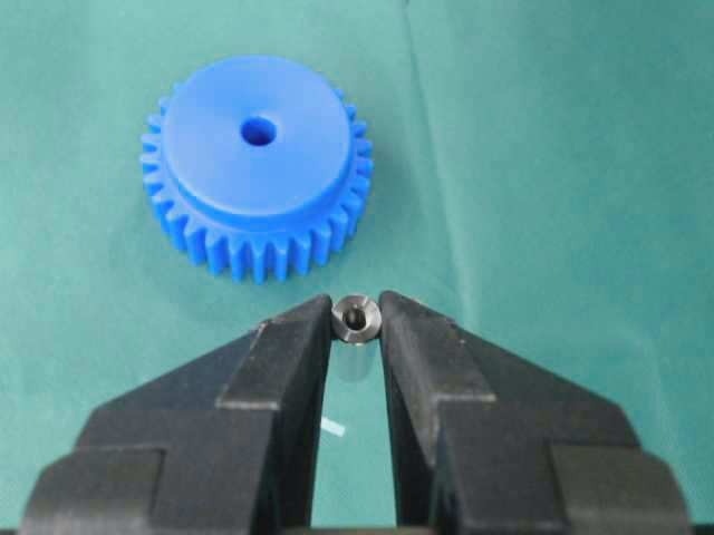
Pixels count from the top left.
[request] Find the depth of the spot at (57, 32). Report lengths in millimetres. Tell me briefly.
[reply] The spot at (57, 32) sits 317 millimetres from the camera.
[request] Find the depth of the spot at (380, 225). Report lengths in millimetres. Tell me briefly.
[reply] The spot at (380, 225) sits 301 millimetres from the camera.
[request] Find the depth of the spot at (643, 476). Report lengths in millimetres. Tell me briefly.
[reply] The spot at (643, 476) sits 75 millimetres from the camera.
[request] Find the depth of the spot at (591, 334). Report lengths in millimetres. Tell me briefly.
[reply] The spot at (591, 334) sits 294 millimetres from the camera.
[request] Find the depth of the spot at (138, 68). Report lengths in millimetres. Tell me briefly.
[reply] The spot at (138, 68) sits 315 millimetres from the camera.
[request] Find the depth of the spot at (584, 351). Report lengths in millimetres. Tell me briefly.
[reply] The spot at (584, 351) sits 291 millimetres from the camera.
